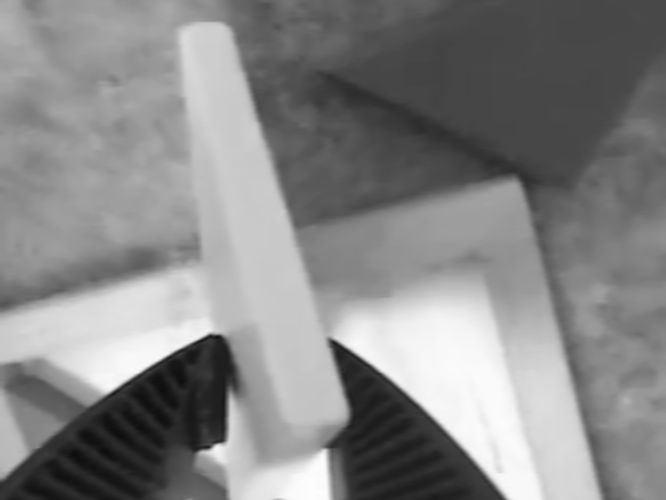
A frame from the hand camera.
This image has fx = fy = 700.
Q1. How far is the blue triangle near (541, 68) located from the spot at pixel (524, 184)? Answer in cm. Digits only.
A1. 2.2

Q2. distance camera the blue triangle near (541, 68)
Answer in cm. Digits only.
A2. 11.7

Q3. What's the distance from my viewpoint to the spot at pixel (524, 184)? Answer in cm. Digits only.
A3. 13.1

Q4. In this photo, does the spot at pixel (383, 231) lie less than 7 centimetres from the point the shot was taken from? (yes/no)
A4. no

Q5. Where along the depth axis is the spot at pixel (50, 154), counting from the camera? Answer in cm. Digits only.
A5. 14.3

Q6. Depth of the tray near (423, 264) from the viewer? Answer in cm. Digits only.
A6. 12.9

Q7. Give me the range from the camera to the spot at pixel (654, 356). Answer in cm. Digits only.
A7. 13.5

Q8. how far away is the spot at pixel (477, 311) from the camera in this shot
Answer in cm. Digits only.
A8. 13.6

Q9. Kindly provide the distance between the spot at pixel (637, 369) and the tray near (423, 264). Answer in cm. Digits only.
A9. 4.5

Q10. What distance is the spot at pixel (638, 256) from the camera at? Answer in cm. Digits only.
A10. 13.1

